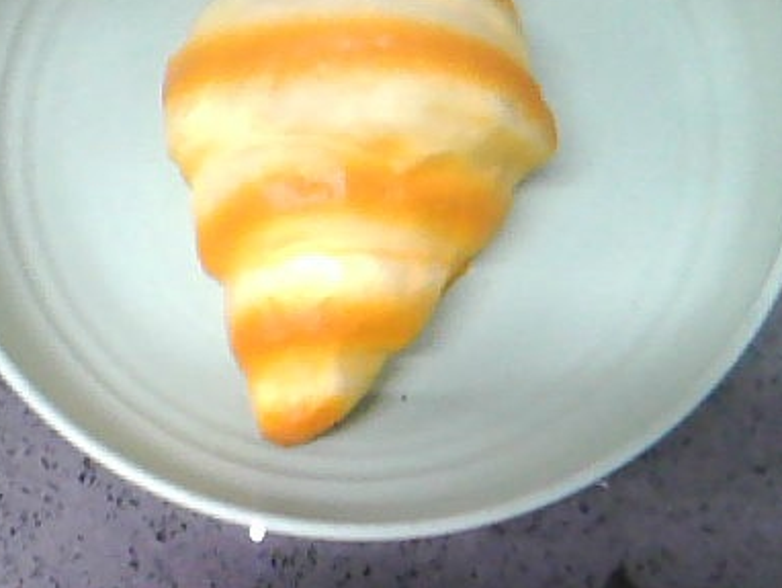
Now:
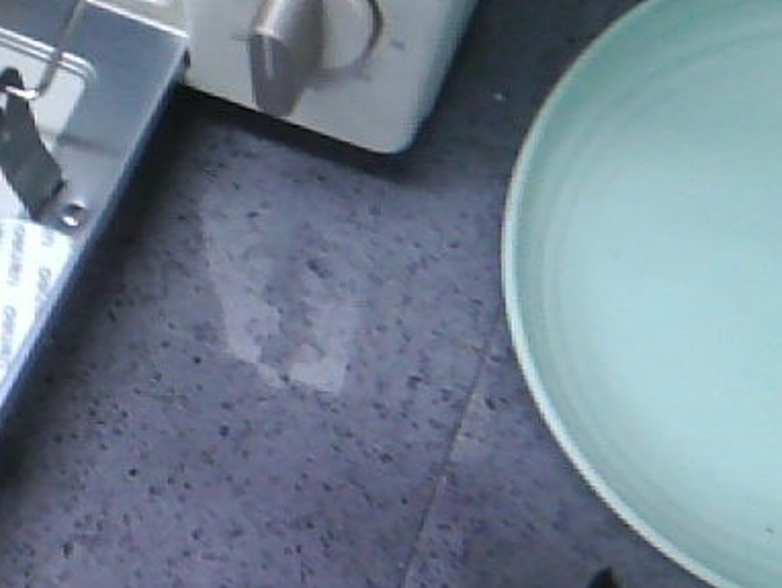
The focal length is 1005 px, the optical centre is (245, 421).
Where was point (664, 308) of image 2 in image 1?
[150, 185]
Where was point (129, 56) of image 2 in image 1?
out of view
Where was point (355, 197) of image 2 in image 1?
out of view
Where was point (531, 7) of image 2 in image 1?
out of view
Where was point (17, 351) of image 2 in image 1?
out of view
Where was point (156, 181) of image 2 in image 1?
out of view
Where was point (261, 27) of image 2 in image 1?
out of view
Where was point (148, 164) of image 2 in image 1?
out of view
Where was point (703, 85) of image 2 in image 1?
out of view
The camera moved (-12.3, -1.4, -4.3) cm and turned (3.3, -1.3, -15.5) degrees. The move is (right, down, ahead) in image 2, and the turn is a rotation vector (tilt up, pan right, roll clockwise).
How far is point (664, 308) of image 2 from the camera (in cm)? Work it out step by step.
In image 1: (150, 185)
Lens distortion: small
Corrected for the turn = (150, 185) rotated by (-3.3, 1.3, 15.5) degrees = (232, 231)
Shift in x = 232 - 664 = -432 px
Pixels from centre = 232 - 245 = -13 px
Depth = (focal length * move right - pixels from centre * move ahead) / shift = (1005 * (-12.3) - (-13) * (-4.3)) / (-432) = (-12361.5 - 55.9) / (-432) = -12417.4 / (-432) = 28.7 cm
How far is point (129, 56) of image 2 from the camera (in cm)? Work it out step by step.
In image 1: out of view, so can't triangulate
Depth by eye: about 27.0 cm
